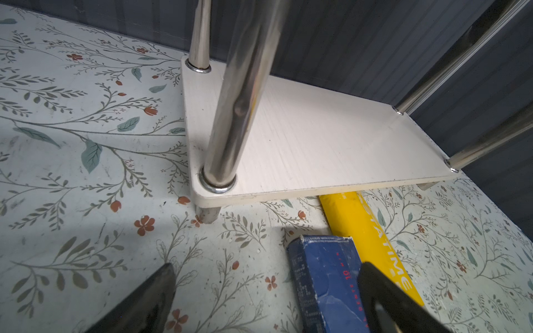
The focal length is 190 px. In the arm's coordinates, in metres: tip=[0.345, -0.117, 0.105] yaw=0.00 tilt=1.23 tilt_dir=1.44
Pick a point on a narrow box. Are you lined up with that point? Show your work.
Narrow box: at (325, 282)
Spot straight below the gripper: (226, 306)
Offset right in the image ≈ 0.078 m
Offset up in the image ≈ 0.015 m
Image right, in the arm's axes = (cos(yaw), sin(yaw)) = (cos(0.00), sin(0.00)) = (1.000, 0.000)
Image up, in the arm's axes = (-sin(yaw), cos(yaw)) = (0.000, 1.000)
Move = offset right · image right + offset up · image up = 0.078 · (1.000, 0.000) + 0.015 · (0.000, 1.000) = (0.078, 0.015) m
Target = tip + move = (0.345, -0.117) + (0.078, 0.015) = (0.423, -0.102) m
Distance to move = √(0.078² + 0.015²) = 0.079 m
Lined up (within 0.02 m)? 0.079 ≥ 0.02, so no
